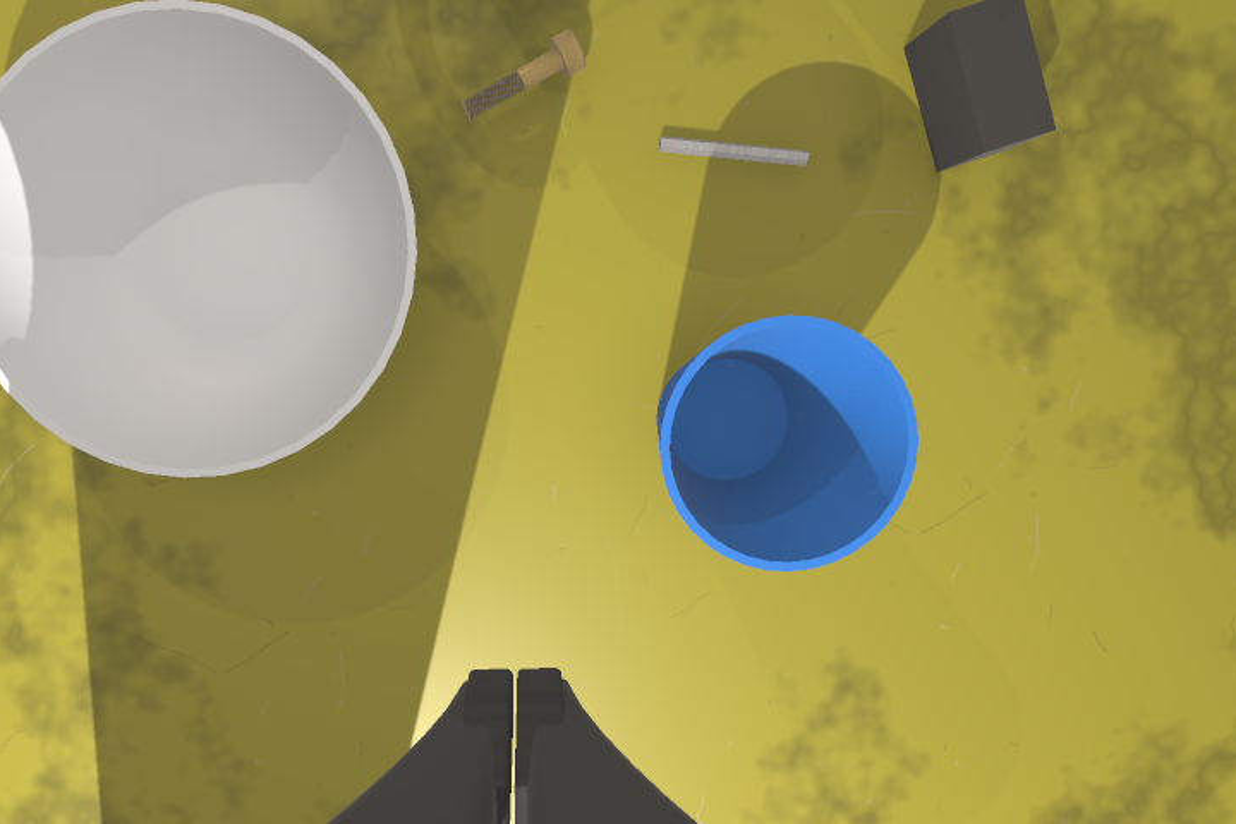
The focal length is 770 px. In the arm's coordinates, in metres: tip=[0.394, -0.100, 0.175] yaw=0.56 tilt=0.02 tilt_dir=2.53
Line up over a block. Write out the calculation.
Block: pixel (979, 83)
Going straight down, the gripper lands at: (525, 474)
Offset right in the picture ~ 0.163 m
Offset up in the picture ~ 0.142 m
Picture right, in the arm's axes = (cos(yaw), sin(yaw)) = (cos(0.56), sin(0.56)) = (0.847, 0.531)
Picture up, in the arm's axes = (-sin(yaw), cos(yaw)) = (-0.531, 0.847)
Move = offset right * picture right + offset up * picture up = 0.163 * (0.847, 0.531) + 0.142 * (-0.531, 0.847) = (0.063, 0.207) m
Target = tip + move = (0.394, -0.100) + (0.063, 0.207) = (0.457, 0.107) m
Length of the move = sqrt(0.063**2 + 0.207**2) = 0.216 m
Lined up before the move (within 0.02 m)? 0.216 >= 0.02, so no
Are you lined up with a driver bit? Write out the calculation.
Driver bit: pixel (733, 151)
Going straight down, the gripper lands at: (525, 474)
Offset right in the picture ~ 0.084 m
Offset up in the picture ~ 0.127 m
Picture right, in the arm's axes = (cos(yaw), sin(yaw)) = (cos(0.56), sin(0.56)) = (0.847, 0.531)
Picture up, in the arm's axes = (-sin(yaw), cos(yaw)) = (-0.531, 0.847)
Move = offset right * picture right + offset up * picture up = 0.084 * (0.847, 0.531) + 0.127 * (-0.531, 0.847) = (0.004, 0.152) m
Target = tip + move = (0.394, -0.100) + (0.004, 0.152) = (0.398, 0.052) m
Length of the move = sqrt(0.004**2 + 0.152**2) = 0.152 m
Lined up (within 0.02 m)? 0.152 >= 0.02, so no
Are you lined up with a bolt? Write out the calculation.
Bolt: pixel (531, 74)
Going straight down, the gripper lands at: (525, 474)
Offset right in the picture ~ 0.005 m
Offset up in the picture ~ 0.155 m
Picture right, in the arm's axes = (cos(yaw), sin(yaw)) = (cos(0.56), sin(0.56)) = (0.847, 0.531)
Picture up, in the arm's axes = (-sin(yaw), cos(yaw)) = (-0.531, 0.847)
Move = offset right * picture right + offset up * picture up = 0.005 * (0.847, 0.531) + 0.155 * (-0.531, 0.847) = (-0.078, 0.134) m
Target = tip + move = (0.394, -0.100) + (-0.078, 0.134) = (0.316, 0.034) m
Length of the move = sqrt((-0.078)**2 + 0.134**2) = 0.155 m
Lined up (within 0.02 m)? 0.155 >= 0.02, so no
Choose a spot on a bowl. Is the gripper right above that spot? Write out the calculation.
Bowl: pixel (181, 237)
Going straight down, the gripper lands at: (525, 474)
Offset right in the picture ~ -0.135 m
Offset up in the picture ~ 0.097 m
Picture right, in the arm's axes = (cos(yaw), sin(yaw)) = (cos(0.56), sin(0.56)) = (0.847, 0.531)
Picture up, in the arm's axes = (-sin(yaw), cos(yaw)) = (-0.531, 0.847)
Move = offset right * picture right + offset up * picture up = -0.135 * (0.847, 0.531) + 0.097 * (-0.531, 0.847) = (-0.166, 0.010) m
Target = tip + move = (0.394, -0.100) + (-0.166, 0.010) = (0.228, -0.090) m
Length of the move = sqrt((-0.166)**2 + 0.010**2) = 0.166 m
Lined up (within 0.02 m)? 0.166 >= 0.02, so no
